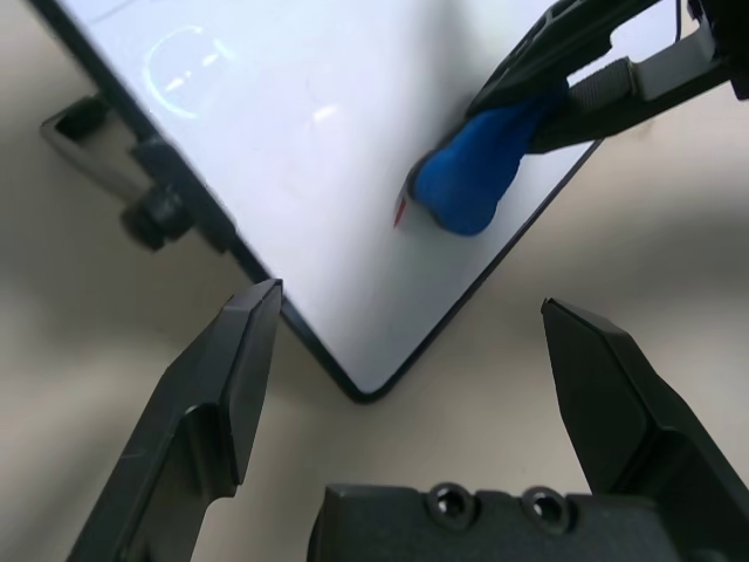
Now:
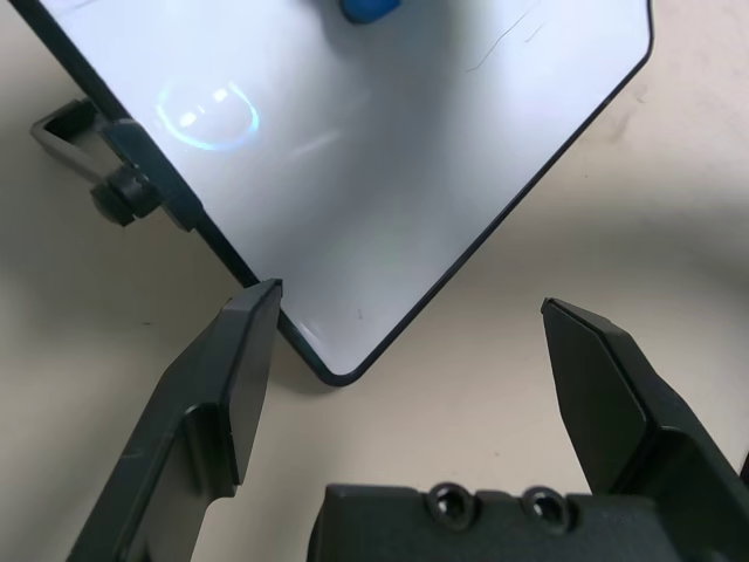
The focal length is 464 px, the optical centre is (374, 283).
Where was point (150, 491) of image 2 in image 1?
on the gripper
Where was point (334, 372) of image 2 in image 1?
[360, 388]
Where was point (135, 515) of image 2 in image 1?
on the gripper
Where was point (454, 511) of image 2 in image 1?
on the gripper
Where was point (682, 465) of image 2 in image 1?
on the gripper
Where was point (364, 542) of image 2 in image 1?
on the gripper
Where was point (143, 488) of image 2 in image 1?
on the gripper
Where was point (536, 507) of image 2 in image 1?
on the gripper
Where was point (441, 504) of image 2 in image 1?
on the gripper
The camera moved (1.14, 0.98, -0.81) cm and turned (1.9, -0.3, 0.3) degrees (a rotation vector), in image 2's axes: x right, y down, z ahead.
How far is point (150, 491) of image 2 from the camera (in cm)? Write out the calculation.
Match in image 1: it moves with the camera, so can't triangulate
Depth by eye ≈ 6.1 cm
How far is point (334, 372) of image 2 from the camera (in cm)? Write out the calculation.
Match in image 1: (360, 388)
Lens distortion: small
Corrected for the turn = (360, 388) rotated by (-1.9, 0.3, -0.3) degrees = (363, 404)
Disparity in y = 404 − 372 = 32 px
Pixels from centre = 404 − 283 = 121 px
Depth = (focal length × move down − pixels from centre × move ahead) ÷ disparity = (464 × 0.98 − 121 × (-0.81)) ÷ 32 = (454.72 − (-98.01)) ÷ 32 = 552.73 ÷ 32 = 17.3 cm
